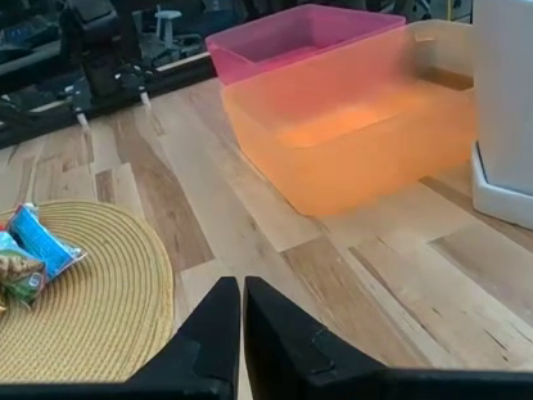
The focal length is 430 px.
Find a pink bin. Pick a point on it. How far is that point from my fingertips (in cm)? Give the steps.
Where the fingertips would meet: pixel (250, 296), depth ≈ 10.9 cm
Pink bin: pixel (308, 28), depth ≈ 70.4 cm
Forward = object depth - fingertip depth = 70.4 - 10.9 = 59.5 cm
Right of the fingertips ≈ 15.5 cm
Down from the fingertips ≈ -34.4 cm
Distance = √(forward² + right² + down²) = √(59.5² + 15.5² + (-34.4)²) = 70.5 cm
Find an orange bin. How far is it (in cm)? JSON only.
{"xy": [330, 125], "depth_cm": 45.6}
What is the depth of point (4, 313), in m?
0.330
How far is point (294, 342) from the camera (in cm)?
7.0
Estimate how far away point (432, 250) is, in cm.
27.5
